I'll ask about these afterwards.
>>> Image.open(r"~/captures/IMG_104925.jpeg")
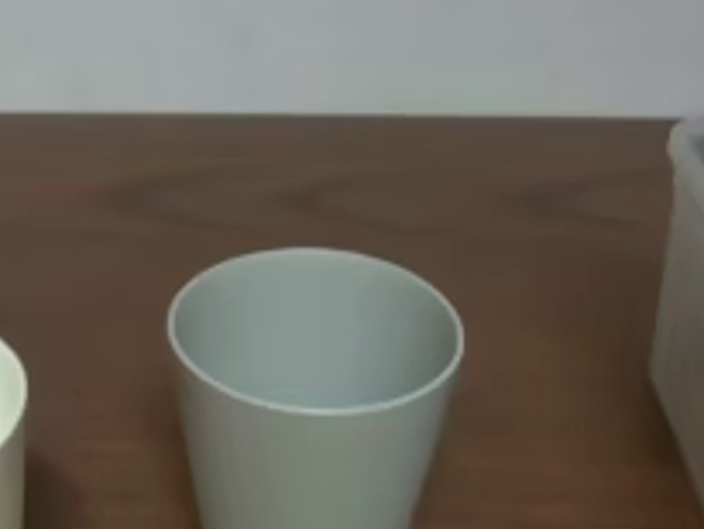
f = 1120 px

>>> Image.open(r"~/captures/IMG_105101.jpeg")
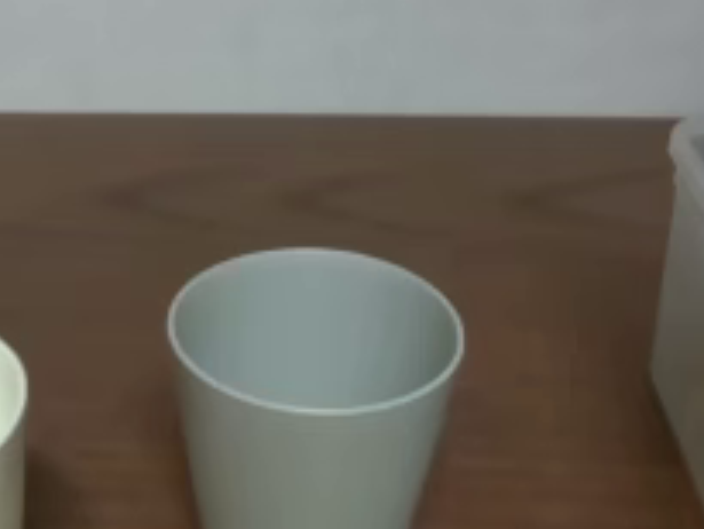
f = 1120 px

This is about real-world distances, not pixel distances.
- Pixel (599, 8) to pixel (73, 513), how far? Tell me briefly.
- Just about 38.7cm.
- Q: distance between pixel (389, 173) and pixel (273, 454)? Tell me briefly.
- Just about 30.5cm.
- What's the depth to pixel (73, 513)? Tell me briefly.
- Estimated at 34.1cm.
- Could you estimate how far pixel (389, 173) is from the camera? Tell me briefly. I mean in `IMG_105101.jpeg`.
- Depth: 55.7cm.
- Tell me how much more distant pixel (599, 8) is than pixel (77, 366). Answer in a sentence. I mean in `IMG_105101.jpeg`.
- My estimate is 18.0cm.
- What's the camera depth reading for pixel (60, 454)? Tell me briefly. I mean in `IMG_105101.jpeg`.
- Estimated at 36.4cm.
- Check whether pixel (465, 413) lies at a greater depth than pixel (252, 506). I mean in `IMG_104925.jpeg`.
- yes
